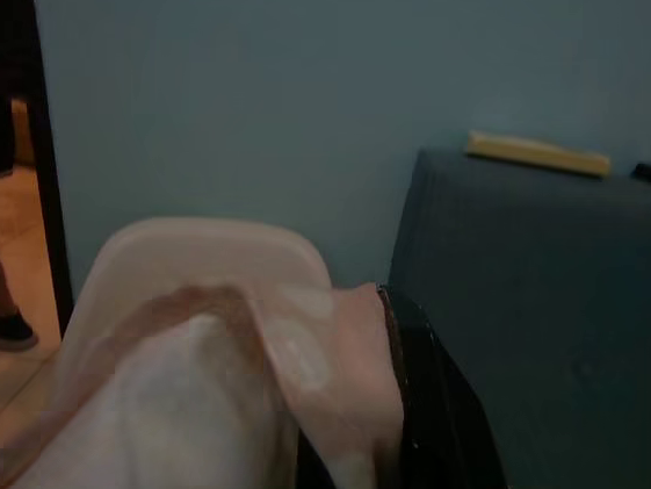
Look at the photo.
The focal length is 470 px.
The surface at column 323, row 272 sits 23 in from the camera.
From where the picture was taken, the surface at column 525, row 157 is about 20 in away.
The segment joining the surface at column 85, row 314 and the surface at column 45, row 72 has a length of 11 in.
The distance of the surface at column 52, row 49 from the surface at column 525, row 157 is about 22 in.
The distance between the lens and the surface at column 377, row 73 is 21 in.
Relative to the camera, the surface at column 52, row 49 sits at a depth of 21 in.
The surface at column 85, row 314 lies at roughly 21 in from the camera.
